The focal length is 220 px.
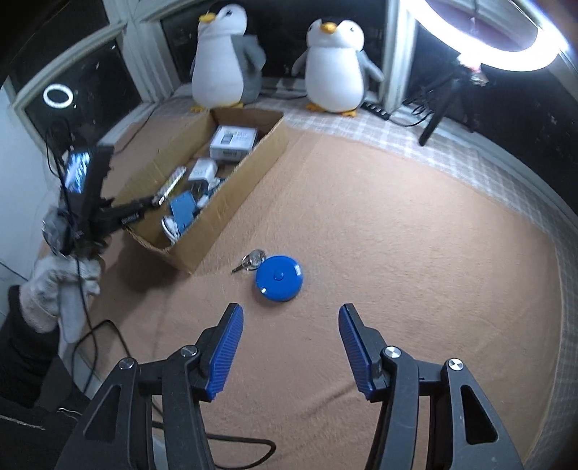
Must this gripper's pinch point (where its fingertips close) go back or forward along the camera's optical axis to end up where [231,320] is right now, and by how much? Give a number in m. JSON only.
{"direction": "back", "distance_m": 0.030}

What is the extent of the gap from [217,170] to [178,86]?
56.7cm

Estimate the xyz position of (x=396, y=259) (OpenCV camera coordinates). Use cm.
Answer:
(12.6, 1.0, 24.6)

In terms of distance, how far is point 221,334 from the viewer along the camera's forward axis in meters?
0.086

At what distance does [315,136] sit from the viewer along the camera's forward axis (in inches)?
13.94

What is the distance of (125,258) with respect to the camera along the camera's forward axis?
27.6 centimetres

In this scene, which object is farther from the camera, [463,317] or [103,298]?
[103,298]

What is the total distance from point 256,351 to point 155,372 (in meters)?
0.161

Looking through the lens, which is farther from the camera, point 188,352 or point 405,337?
point 405,337

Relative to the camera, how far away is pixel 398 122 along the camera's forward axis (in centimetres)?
37.4

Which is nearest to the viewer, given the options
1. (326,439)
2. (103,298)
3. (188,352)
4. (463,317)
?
(188,352)

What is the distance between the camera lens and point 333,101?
0.357 metres

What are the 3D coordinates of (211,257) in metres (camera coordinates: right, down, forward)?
(-0.099, 0.009, 0.265)

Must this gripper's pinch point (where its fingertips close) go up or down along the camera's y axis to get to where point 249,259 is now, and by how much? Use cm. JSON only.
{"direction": "up", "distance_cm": 2.7}

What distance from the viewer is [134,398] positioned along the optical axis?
0.047 m

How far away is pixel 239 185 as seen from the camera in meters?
0.259

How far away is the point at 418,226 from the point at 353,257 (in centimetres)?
10.6

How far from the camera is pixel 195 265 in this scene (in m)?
0.249

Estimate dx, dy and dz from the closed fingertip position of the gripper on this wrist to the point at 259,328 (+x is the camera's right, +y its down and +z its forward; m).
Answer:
(-0.034, 0.045, 0.095)

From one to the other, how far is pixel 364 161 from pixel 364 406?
333mm

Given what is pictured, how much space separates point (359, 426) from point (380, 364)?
0.573 ft

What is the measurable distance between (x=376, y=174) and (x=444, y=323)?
230mm

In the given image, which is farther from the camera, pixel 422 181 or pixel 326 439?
pixel 422 181

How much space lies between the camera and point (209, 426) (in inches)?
6.91

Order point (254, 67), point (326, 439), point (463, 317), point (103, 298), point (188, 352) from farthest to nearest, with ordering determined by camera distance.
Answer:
point (254, 67)
point (103, 298)
point (463, 317)
point (326, 439)
point (188, 352)

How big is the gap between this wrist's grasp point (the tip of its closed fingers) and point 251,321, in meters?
0.115

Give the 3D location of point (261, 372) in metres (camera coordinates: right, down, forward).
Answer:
(-0.030, 0.124, 0.204)
